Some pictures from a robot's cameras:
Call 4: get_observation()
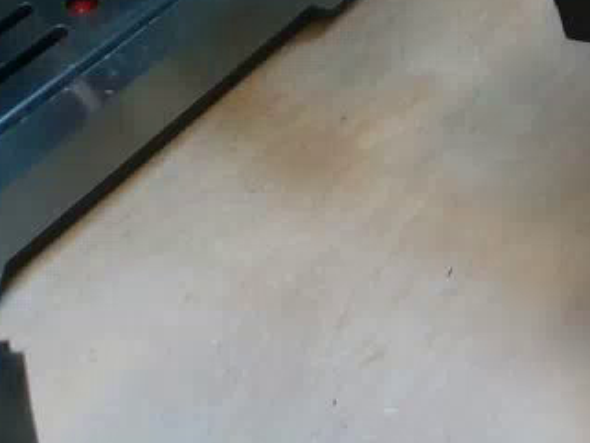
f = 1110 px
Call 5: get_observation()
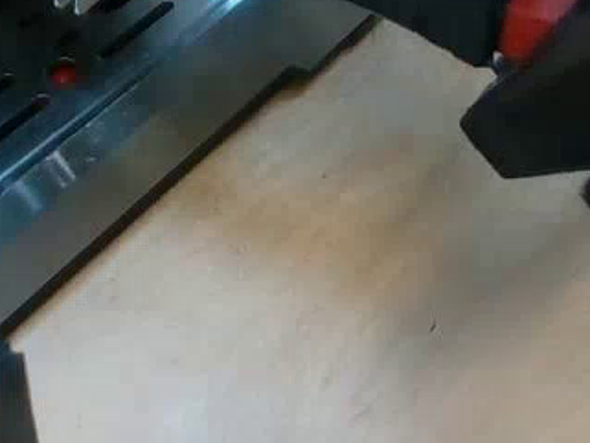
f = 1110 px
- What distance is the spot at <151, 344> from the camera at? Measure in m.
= 0.378
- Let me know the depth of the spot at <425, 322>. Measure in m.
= 0.387
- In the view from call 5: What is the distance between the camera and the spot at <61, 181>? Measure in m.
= 0.354
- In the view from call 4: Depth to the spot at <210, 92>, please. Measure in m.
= 0.422
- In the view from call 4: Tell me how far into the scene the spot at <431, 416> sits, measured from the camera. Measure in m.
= 0.350
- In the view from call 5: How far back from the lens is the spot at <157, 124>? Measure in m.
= 0.377
